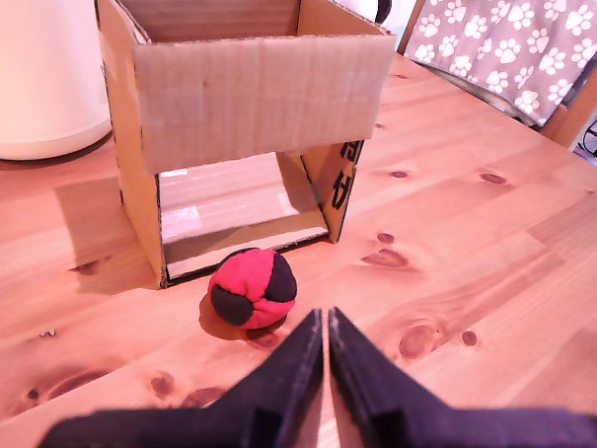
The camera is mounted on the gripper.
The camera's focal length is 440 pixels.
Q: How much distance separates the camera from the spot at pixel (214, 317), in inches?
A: Roughly 12.3 in from the viewpoint.
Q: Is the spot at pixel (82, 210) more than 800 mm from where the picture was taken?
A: no
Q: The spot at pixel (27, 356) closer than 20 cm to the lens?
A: no
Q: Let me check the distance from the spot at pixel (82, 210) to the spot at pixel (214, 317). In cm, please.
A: Just about 15.6 cm.
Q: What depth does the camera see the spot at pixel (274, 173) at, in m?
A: Depth: 0.377 m.
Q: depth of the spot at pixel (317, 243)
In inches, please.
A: The depth is 15.0 in.
